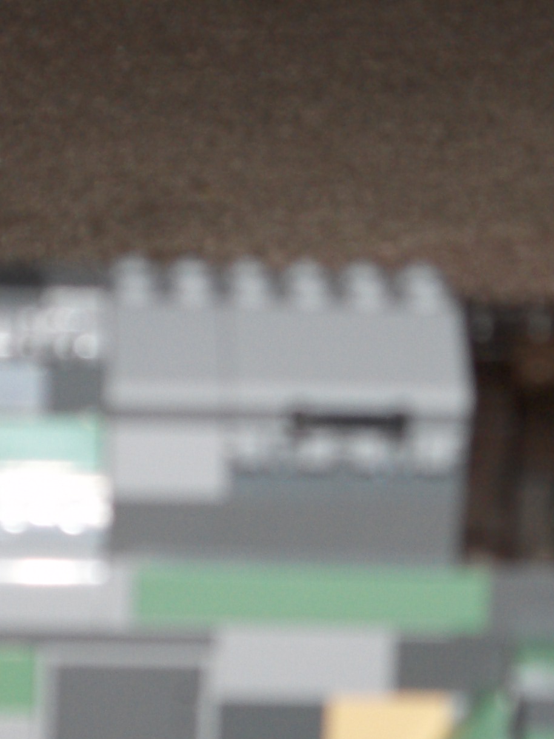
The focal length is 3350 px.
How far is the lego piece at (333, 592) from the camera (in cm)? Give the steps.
Opposite edges: (133, 592), (490, 599)
Actual size: about 4.8 cm
Size in the image = sqrt((490 - 133)^2 + (599 - 592)^2) = 357 px
Depth = focal length * actual size / size in the image = 3350 * 4.8 / 357 = 45.0 cm
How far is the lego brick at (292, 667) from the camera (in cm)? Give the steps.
Opposite edges: (210, 662), (395, 662)
Actual size: about 2.5 cm
Size in the image = 395 - 210 = 185 px
Depth = focal length * actual size / size in the image = 3350 * 2.5 / 185 = 45.3 cm
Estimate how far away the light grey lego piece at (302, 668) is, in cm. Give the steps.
Opposite edges: (210, 663), (395, 663)
Actual size: about 2.5 cm
Size in the image = 395 - 210 = 185 px
Depth = focal length * actual size / size in the image = 3350 * 2.5 / 185 = 45.3 cm
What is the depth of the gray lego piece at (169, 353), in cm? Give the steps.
Opposite edges: (108, 359), (219, 359)
Actual size: about 1.5 cm
Size in the image = 219 - 108 = 111 px
Depth = focal length * actual size / size in the image = 3350 * 1.5 / 111 = 45.3 cm
